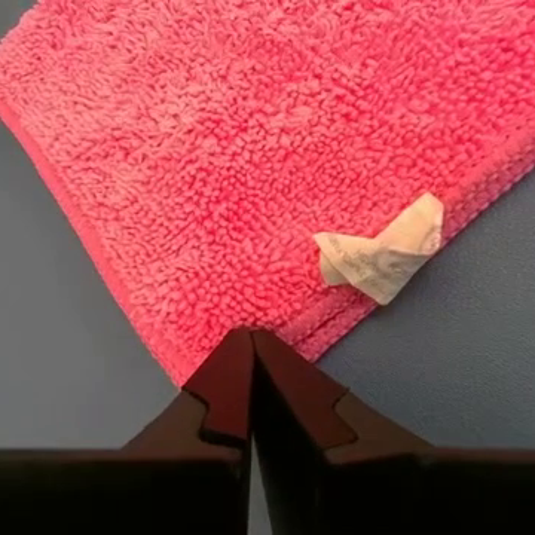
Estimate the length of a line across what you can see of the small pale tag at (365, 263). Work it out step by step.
Actual size ~ 2.5 cm
Edges: (324, 279), (440, 235)
Size in the image = sqrt((440 - 324)**2 + (279 - 235)**2) = 124 px
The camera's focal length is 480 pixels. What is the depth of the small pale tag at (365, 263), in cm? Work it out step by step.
Depth = focal length * actual size / size in the image = 480 * 2.5 / 124 = 9.7 cm
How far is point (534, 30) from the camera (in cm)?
9.6
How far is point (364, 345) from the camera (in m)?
0.105
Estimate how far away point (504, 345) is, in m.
0.093
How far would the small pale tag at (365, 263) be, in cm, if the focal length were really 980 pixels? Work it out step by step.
Depth = focal length * actual size / size in the image = 980 * 2.5 / 124 = 19.8 cm
